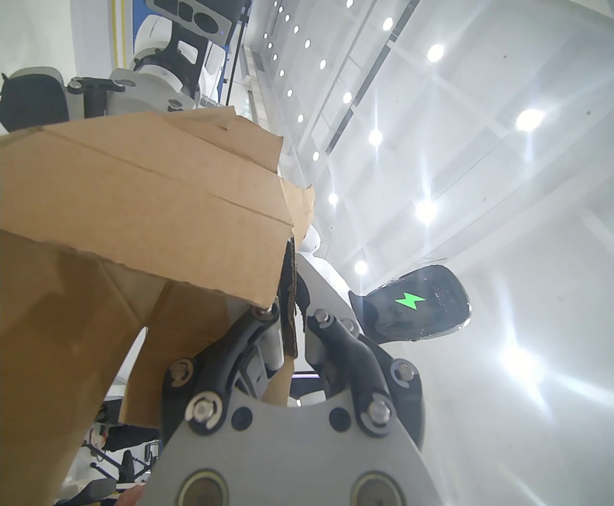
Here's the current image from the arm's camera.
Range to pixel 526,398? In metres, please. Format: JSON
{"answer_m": 2.917}
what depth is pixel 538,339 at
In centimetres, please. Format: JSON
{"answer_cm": 297.6}
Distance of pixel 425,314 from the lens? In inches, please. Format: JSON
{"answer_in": 19.9}
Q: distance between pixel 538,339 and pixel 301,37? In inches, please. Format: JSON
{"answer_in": 331.7}
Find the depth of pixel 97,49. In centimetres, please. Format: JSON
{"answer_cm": 168.4}
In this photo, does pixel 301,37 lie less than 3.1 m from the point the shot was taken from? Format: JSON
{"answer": false}
